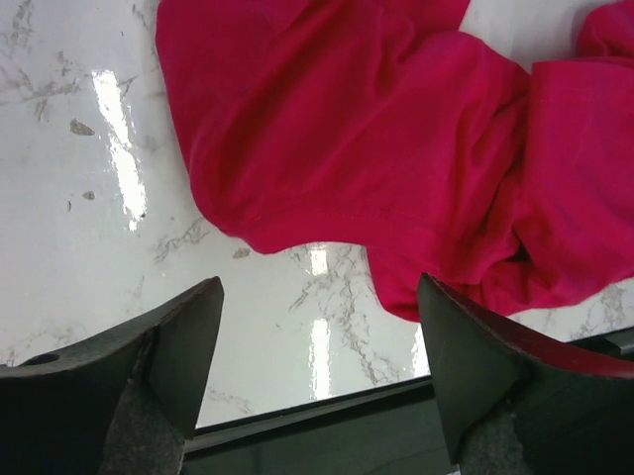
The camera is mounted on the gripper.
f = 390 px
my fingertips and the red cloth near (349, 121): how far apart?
About 3.4 in straight-line.
